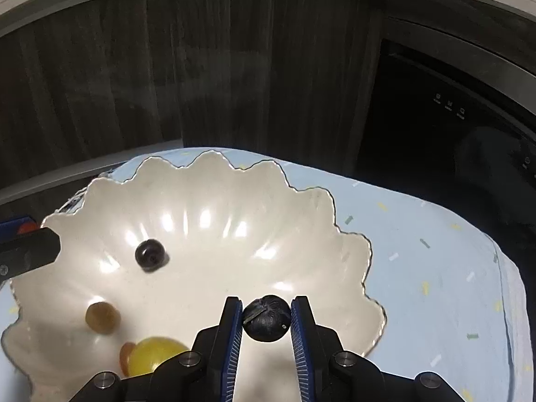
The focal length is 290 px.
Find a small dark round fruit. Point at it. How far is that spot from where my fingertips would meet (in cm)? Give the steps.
Where the fingertips would meet: at (266, 306), depth ≈ 12.9 cm
Small dark round fruit: at (265, 319), depth ≈ 11.1 cm
Forward = object depth − fingertip depth = 11.1 − 12.9 = -1.8 cm
Right of the fingertips ≈ -0.1 cm
Down from the fingertips ≈ 0.0 cm
Total distance = √(forward² + right² + down²) = √((-1.8)² + (-0.1)² + 0.0²) = 1.8 cm
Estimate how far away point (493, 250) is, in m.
0.264
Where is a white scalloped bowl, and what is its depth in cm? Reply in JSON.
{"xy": [237, 231], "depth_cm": 27.7}
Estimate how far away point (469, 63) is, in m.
0.286
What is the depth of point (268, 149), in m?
0.613
